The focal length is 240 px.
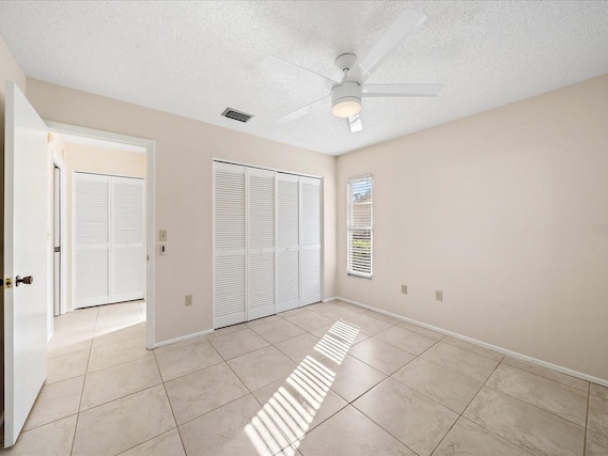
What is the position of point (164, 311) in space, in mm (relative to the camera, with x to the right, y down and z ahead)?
(-1534, 908, 2531)

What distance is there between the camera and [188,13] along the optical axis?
4.53 ft

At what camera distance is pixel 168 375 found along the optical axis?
6.67 ft

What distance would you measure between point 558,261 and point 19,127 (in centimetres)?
428

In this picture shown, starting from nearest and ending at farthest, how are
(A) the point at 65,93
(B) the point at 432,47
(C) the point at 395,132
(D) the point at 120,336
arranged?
(B) the point at 432,47 < (A) the point at 65,93 < (D) the point at 120,336 < (C) the point at 395,132

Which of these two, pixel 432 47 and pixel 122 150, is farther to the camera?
pixel 122 150

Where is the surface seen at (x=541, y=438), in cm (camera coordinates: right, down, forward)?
(146, 131, 156)

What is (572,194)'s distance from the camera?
224 centimetres

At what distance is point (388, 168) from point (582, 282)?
7.42 feet

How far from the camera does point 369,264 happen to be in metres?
3.85

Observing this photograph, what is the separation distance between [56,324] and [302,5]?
14.6 feet

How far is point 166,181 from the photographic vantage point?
257cm

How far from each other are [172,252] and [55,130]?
1.48m

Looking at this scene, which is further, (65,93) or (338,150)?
(338,150)

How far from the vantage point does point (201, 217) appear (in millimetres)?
2811

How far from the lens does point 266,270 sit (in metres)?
3.46

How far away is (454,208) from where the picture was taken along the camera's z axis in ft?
9.65

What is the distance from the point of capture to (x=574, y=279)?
7.34ft

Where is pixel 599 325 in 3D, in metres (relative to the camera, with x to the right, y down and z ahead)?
(2.46, 0.81, 2.13)

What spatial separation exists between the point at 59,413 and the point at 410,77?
367 cm

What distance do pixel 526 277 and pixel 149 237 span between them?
12.7 ft

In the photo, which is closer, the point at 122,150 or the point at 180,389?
the point at 180,389

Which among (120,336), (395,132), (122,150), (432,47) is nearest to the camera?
(432,47)
